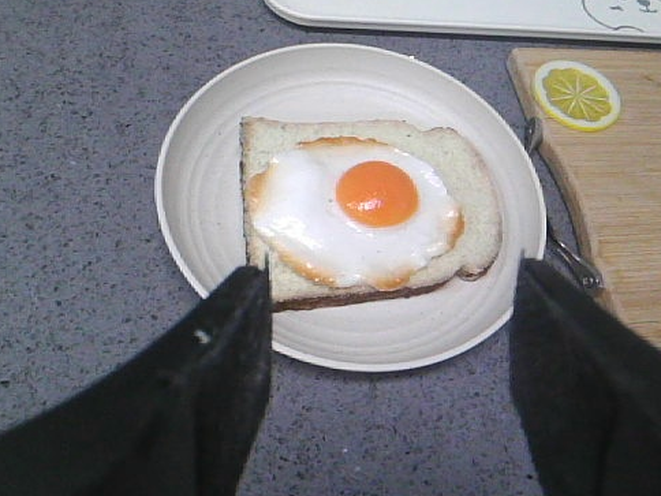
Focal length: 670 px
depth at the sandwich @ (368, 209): 33.0 centimetres.
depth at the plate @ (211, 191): 34.3 centimetres.
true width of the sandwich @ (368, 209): 13.4 centimetres.
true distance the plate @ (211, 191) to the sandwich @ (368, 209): 8.2 centimetres.
